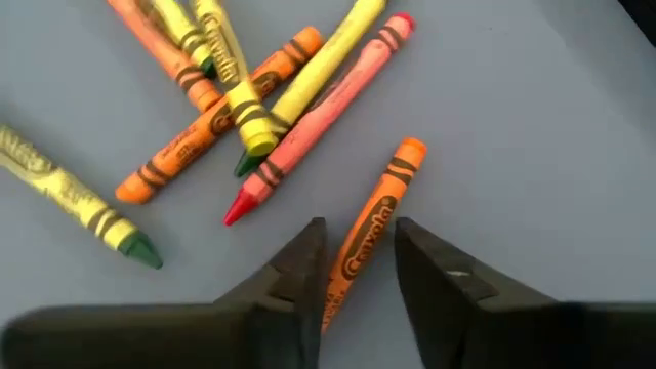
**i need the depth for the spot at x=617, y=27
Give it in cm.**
~12.3 centimetres

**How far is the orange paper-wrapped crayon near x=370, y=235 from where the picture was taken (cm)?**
~10.5 centimetres

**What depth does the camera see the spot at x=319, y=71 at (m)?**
~0.110 metres

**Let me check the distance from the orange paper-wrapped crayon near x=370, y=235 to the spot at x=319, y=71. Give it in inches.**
~2.2 inches

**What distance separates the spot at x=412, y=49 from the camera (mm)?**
~119 millimetres

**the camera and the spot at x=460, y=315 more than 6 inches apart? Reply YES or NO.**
NO

